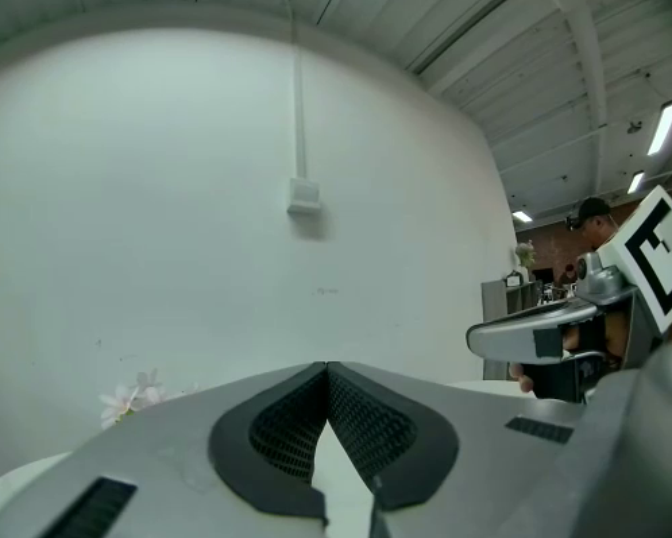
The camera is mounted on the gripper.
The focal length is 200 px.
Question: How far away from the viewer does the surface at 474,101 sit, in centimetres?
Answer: Maybe 127.1 centimetres.

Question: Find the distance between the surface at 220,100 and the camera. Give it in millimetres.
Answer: Roughly 442 millimetres.

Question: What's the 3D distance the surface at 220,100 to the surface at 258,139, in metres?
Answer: Best guess: 0.188 metres.

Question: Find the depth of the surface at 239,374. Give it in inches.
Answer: Close to 16.2 inches.

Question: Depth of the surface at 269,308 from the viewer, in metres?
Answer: Depth: 0.466 metres.

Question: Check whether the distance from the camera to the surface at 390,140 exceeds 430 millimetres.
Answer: yep

